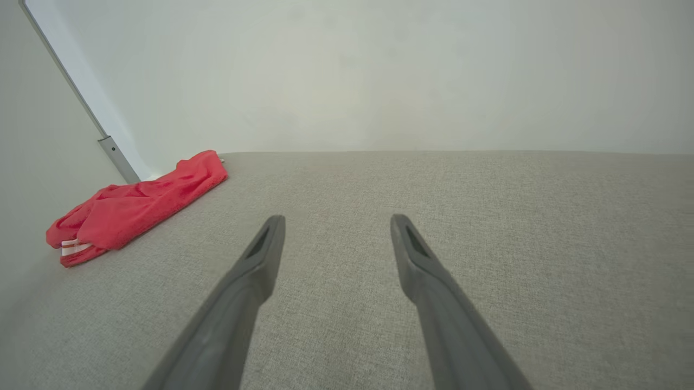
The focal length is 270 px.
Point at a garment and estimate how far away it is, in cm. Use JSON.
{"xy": [135, 208], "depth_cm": 32.6}
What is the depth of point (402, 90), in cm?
49.5
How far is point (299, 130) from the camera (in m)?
0.634
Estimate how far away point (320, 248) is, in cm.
23.5
